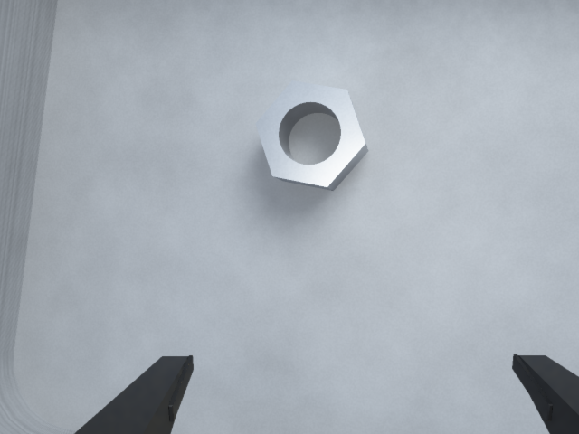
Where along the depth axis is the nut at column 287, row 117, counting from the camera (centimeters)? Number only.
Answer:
23.1
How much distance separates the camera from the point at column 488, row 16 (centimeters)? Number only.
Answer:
23.2
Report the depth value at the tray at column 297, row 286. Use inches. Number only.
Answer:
9.6
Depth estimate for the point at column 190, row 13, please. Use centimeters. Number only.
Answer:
25.7
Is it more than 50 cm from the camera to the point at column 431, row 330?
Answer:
no
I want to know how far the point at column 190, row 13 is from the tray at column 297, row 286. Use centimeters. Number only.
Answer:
13.0
